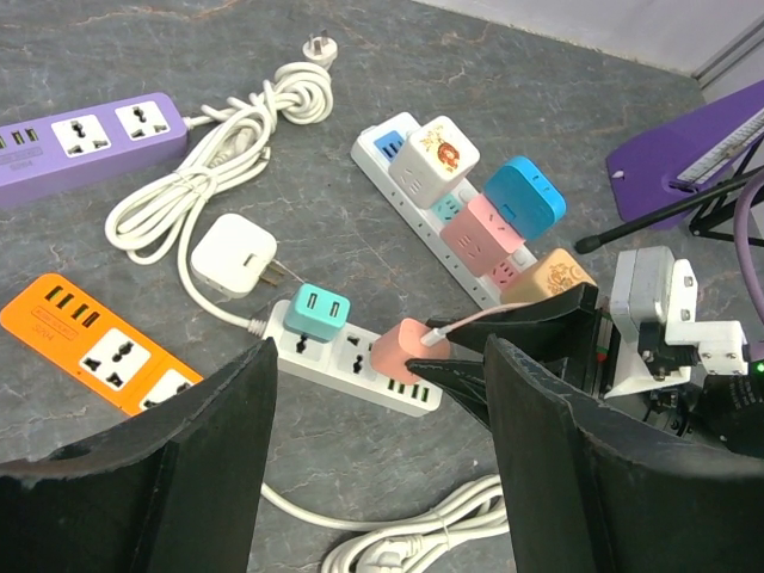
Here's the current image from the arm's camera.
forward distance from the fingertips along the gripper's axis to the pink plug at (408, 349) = 4.4 inches
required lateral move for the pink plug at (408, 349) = Right
